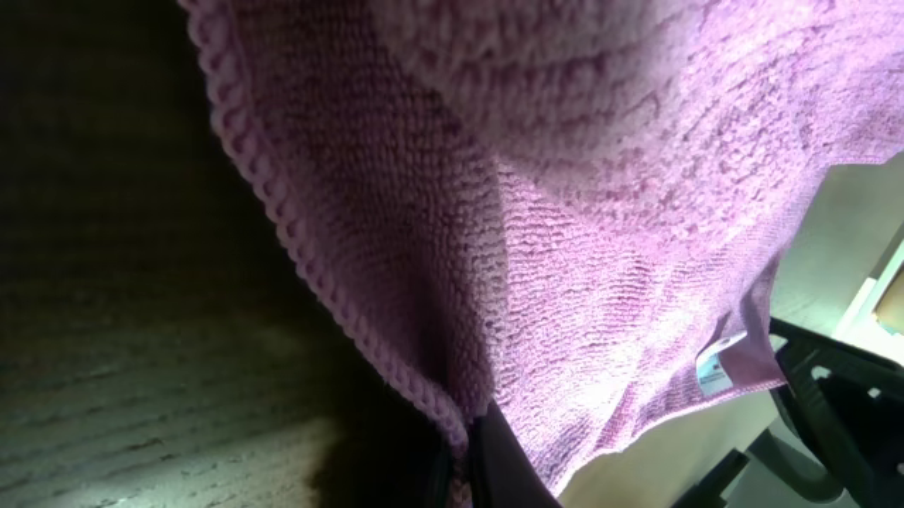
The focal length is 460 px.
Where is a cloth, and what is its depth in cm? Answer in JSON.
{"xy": [534, 167], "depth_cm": 8.9}
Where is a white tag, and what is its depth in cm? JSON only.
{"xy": [714, 380], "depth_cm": 25.4}
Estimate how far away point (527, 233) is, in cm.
9.7
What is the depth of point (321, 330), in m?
0.08
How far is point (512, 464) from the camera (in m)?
0.06
